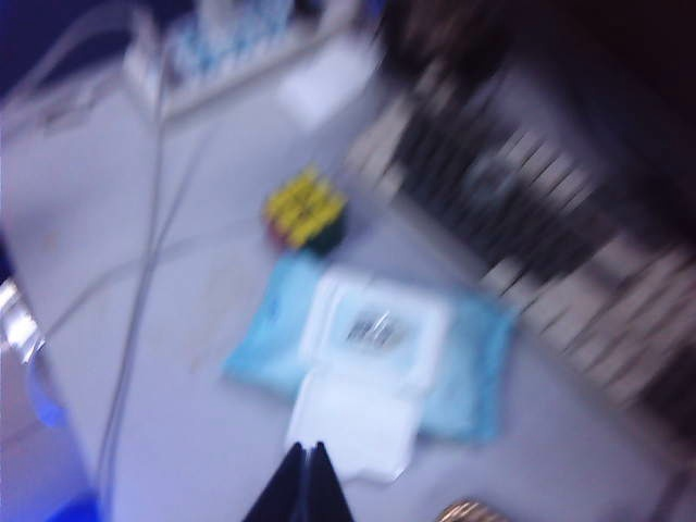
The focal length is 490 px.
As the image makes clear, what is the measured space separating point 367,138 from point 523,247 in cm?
19.6

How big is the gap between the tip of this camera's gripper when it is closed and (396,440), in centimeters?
32.5

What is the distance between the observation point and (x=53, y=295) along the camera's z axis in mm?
479

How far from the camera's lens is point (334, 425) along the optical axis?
401 mm

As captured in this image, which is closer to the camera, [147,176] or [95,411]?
[95,411]

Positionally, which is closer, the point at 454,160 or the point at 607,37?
the point at 607,37

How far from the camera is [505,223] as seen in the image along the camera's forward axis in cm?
47.2

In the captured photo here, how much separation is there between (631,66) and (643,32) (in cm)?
2.5

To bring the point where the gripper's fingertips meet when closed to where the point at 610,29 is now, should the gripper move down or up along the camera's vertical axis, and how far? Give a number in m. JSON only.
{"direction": "up", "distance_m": 0.191}

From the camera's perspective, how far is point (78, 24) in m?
0.529

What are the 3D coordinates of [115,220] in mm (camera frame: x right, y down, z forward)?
(-248, -41, 516)

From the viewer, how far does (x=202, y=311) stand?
0.476 metres

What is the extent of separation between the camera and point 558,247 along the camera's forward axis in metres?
0.459

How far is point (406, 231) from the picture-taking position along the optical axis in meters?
0.516

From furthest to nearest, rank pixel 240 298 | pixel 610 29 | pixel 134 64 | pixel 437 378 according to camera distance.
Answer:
1. pixel 134 64
2. pixel 240 298
3. pixel 437 378
4. pixel 610 29

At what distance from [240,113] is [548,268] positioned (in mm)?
378

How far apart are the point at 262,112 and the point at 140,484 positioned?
40.2cm

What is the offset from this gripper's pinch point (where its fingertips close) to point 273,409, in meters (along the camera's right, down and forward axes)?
(-0.063, 0.096, 0.344)

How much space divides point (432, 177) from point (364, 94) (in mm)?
159

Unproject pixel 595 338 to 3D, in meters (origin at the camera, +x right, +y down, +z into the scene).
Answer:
(0.211, 0.069, 0.435)

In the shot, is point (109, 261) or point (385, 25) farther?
point (385, 25)

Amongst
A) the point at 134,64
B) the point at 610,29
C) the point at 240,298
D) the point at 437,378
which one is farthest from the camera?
the point at 134,64

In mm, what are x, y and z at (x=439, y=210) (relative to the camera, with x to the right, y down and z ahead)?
(84, -48, 487)

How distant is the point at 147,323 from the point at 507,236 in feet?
1.149

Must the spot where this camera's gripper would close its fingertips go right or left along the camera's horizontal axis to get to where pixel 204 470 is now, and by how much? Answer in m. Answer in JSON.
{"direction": "left", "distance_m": 0.117}

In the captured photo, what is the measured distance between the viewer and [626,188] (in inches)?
20.37

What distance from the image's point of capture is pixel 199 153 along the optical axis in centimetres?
55.3
